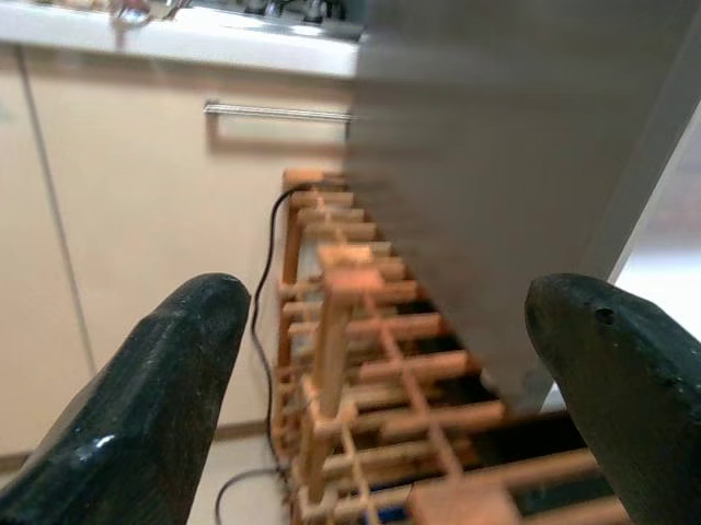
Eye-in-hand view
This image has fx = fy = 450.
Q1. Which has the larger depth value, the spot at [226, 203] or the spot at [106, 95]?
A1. spot at [226, 203]

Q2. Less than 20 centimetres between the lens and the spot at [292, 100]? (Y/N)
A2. N.

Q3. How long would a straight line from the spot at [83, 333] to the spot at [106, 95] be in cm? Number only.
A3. 36.1

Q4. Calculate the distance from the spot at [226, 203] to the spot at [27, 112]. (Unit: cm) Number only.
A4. 23.7

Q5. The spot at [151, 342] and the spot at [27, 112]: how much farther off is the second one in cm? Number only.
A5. 43.0

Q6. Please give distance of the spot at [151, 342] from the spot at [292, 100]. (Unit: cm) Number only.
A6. 52.3

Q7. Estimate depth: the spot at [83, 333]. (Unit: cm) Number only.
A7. 66.6

